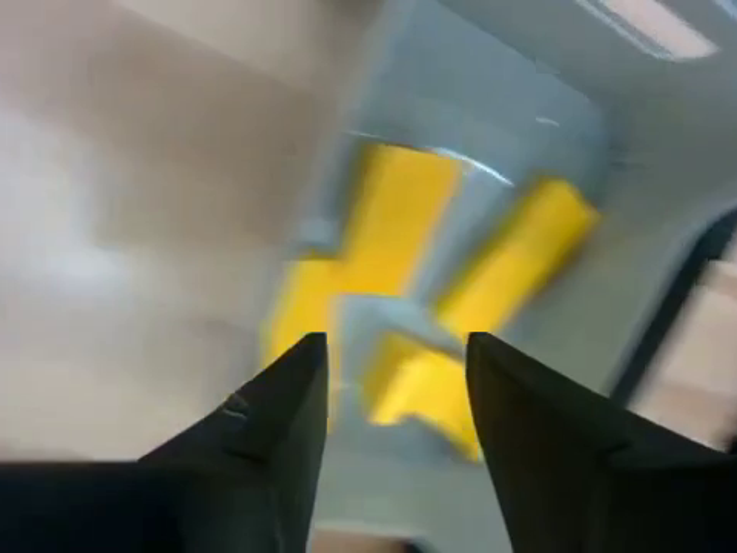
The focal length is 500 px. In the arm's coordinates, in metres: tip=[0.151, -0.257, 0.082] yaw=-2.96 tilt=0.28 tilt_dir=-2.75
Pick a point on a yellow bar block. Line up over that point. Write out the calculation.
Yellow bar block: pixel (410, 177)
Going straight down, the gripper lands at: (327, 256)
Gap right in the picture ~ 0.031 m
Gap up in the picture ~ 0.030 m
Picture right, in the arm's axes = (cos(yaw), sin(yaw)) = (cos(-2.96), sin(-2.96)) = (-0.984, -0.181)
Picture up, in the arm's axes = (-sin(yaw), cos(yaw)) = (0.181, -0.984)
Move = gap right * picture right + gap up * picture up = 0.031 * (-0.984, -0.181) + 0.030 * (0.181, -0.984) = (-0.025, -0.035) m
New position = tip + move = (0.151, -0.257) + (-0.025, -0.035) = (0.126, -0.292) m
Length of the move = sqrt((-0.025)**2 + (-0.035)**2) = 0.043 m
Lined up before moving (within 0.02 m)? 0.043 >= 0.02, so no
